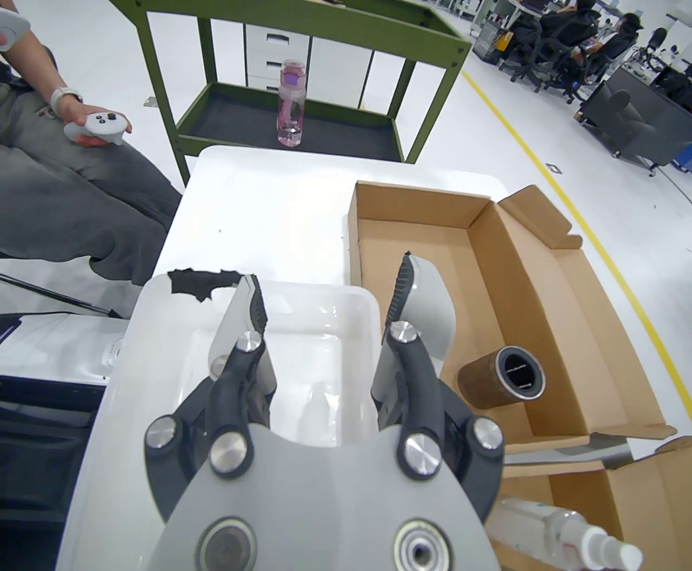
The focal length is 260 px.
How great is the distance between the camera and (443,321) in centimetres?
9.6

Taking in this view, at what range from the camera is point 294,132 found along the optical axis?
798 mm

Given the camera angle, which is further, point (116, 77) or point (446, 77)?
point (116, 77)

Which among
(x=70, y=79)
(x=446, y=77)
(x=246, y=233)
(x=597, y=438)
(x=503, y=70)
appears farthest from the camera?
(x=503, y=70)

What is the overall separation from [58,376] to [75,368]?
3.1 cm

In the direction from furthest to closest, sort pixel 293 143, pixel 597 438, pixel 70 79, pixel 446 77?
pixel 70 79
pixel 293 143
pixel 446 77
pixel 597 438

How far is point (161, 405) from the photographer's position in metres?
0.25

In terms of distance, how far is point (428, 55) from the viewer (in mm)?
495

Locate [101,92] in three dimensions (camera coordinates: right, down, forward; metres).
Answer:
(-1.520, -1.190, 1.543)

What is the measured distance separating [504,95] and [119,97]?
353.2 centimetres

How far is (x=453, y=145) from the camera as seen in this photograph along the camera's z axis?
72.03 inches

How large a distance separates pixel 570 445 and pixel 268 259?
384 millimetres

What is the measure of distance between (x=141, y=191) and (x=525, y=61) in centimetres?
455.6

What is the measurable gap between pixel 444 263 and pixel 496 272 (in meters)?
0.07

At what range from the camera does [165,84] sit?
1.71 m

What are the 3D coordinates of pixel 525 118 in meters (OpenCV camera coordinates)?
(1.886, -1.573, 2.421)

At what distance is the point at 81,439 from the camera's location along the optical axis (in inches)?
18.00

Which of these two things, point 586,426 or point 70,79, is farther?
point 70,79

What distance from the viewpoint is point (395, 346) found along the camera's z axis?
8.5cm

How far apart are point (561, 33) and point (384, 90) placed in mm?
2478

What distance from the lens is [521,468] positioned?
0.20m

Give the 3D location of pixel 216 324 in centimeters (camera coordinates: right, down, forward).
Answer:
(-13.6, 5.5, 29.1)

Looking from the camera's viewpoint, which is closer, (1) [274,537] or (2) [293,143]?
(1) [274,537]
